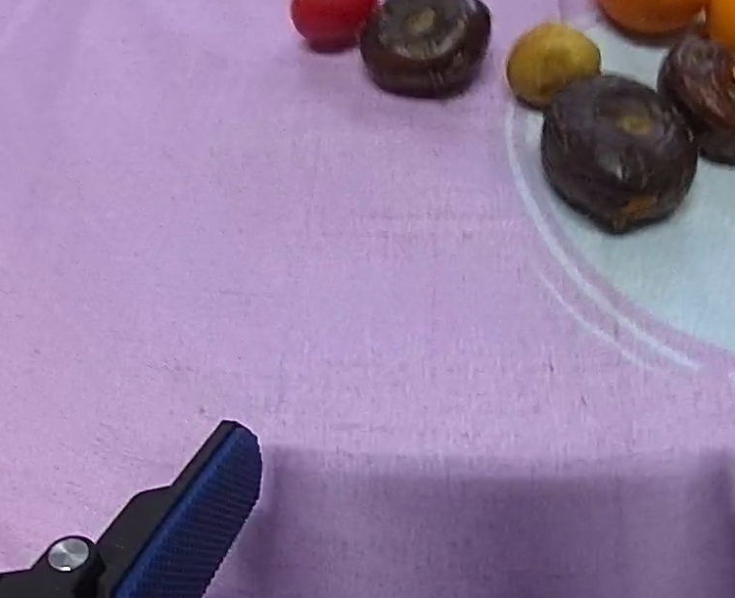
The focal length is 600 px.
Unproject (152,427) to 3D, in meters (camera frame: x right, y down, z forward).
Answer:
(-0.055, 0.032, 0.142)

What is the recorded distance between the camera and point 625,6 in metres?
0.175

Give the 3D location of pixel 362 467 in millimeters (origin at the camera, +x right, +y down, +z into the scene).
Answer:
(-2, 37, 131)

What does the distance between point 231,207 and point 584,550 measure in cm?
12.8

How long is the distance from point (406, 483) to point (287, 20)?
171 mm

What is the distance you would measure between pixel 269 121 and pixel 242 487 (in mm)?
116

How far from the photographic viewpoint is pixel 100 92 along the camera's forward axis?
20.5 cm

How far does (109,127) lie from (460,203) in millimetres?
128

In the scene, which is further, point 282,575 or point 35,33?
point 35,33

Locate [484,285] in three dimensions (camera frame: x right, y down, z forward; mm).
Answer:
(29, -3, 148)

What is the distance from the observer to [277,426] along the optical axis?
0.138 meters

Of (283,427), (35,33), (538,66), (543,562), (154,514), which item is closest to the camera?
(154,514)

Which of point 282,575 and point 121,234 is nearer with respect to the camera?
point 282,575

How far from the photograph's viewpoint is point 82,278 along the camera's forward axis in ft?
0.544

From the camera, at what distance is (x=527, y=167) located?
0.536ft

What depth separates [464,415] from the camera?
13.3 centimetres

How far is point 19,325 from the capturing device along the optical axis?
16.1 cm

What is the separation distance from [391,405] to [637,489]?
0.192ft

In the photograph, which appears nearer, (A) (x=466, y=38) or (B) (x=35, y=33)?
(A) (x=466, y=38)

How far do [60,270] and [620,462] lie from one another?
163mm

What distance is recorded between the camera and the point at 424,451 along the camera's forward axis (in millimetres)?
130

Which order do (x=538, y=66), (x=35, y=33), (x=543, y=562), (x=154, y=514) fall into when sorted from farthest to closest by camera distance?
1. (x=35, y=33)
2. (x=538, y=66)
3. (x=543, y=562)
4. (x=154, y=514)

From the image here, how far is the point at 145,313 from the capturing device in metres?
0.157
